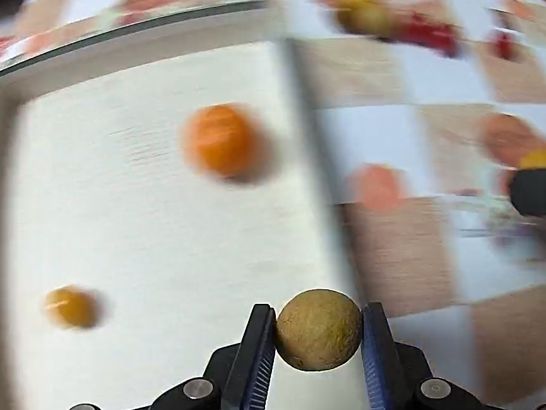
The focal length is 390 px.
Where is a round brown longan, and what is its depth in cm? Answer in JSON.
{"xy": [318, 330], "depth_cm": 10.7}
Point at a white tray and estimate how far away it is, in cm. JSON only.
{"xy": [137, 357], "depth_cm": 17.2}
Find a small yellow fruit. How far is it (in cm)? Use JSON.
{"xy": [70, 307], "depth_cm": 16.2}
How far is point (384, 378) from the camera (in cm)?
8.2
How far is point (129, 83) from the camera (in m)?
0.231
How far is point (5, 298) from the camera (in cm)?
17.3
